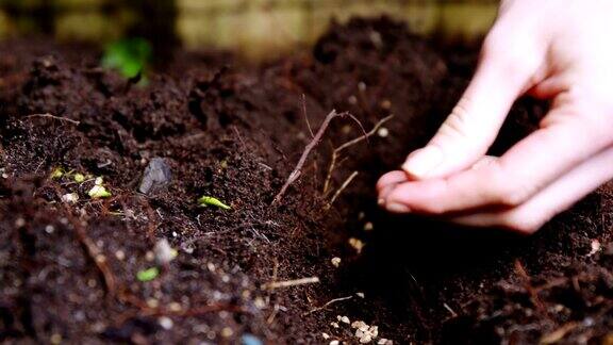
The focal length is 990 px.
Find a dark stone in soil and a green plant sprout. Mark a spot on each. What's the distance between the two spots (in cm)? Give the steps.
Dark stone in soil: at (155, 177), depth ≈ 50.0 cm
Green plant sprout: at (128, 56), depth ≈ 67.0 cm
Difference across the image ≈ 9.2 cm
Depth difference = 67.0 − 50.0 = 17.0 cm
Distance = √(difference across the image² + depth difference²) = √(9.2² + 17.0²) = 19.3 cm
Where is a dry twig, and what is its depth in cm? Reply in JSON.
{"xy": [309, 150], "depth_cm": 49.5}
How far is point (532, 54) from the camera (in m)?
0.47
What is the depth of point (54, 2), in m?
0.72
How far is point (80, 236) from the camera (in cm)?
42.0
